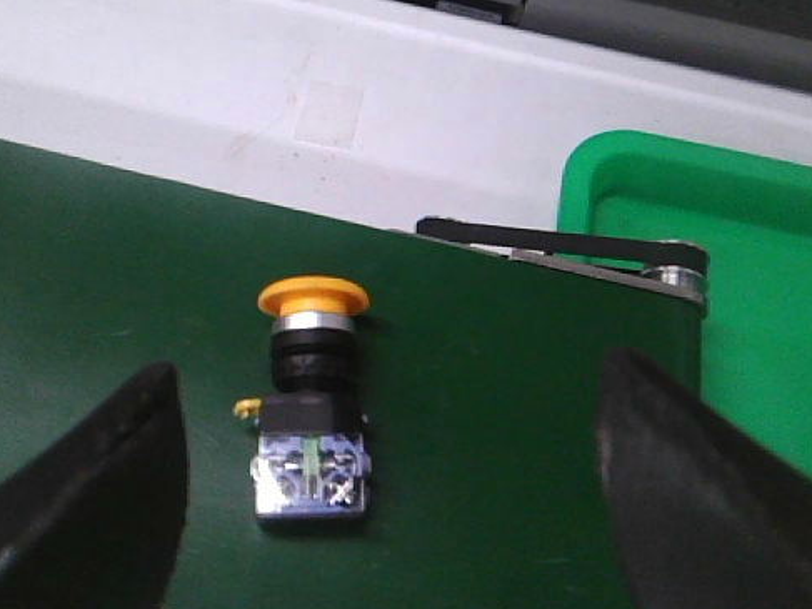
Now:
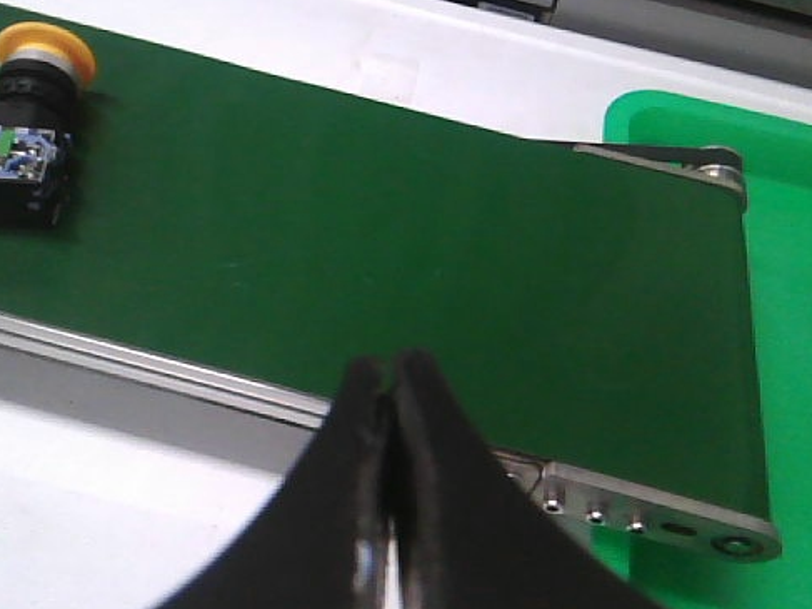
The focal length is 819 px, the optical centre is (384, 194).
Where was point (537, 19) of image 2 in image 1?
[505, 19]
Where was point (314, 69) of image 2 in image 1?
[244, 107]
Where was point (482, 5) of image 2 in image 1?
[441, 6]
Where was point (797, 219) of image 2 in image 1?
[781, 273]
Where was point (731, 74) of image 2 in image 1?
[722, 80]
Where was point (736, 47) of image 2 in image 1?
[729, 49]
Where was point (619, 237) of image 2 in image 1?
[558, 376]
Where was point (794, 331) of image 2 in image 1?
[764, 420]
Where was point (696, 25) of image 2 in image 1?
[683, 27]
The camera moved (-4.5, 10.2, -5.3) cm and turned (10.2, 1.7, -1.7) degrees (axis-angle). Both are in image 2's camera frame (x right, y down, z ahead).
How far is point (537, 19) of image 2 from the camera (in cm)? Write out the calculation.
Match in image 1: (505, 19)
Lens distortion: small
Without the rotation = (505, 19) rotated by (-10.2, -1.7, 1.7) degrees = (481, 171)
Shift in y = 171 − 19 = 152 px
Pixels from centre = 171 − 194 = -23 px
Depth = (focal length × move down − pixels from centre × move ahead) ÷ shift = (819 × 10.2 − (-23) × (-5.3)) ÷ 152 = (8353.8 − 121.9) ÷ 152 = 8231.9 ÷ 152 = 54.2 cm
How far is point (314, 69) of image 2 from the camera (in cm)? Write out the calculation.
Match in image 1: (244, 107)
Lens distortion: small
Without the rotation = (244, 107) rotated by (-10.2, -1.7, 1.7) degrees = (220, 249)
Shift in y = 249 − 69 = 180 px
Pixels from centre = 249 − 194 = 55 px
Depth = (focal length × move down − pixels from centre × move ahead) ÷ shift = (819 × 10.2 − 55 × (-5.3)) ÷ 180 = (8353.8 − (-291.5)) ÷ 180 = 8645.3 ÷ 180 = 48.0 cm
